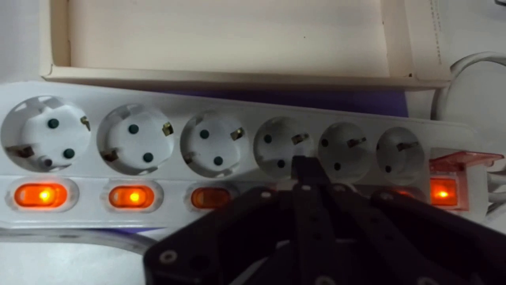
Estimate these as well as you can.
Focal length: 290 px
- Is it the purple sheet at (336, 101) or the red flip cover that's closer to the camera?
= red flip cover
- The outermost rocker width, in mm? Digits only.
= 14
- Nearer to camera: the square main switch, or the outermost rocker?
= outermost rocker
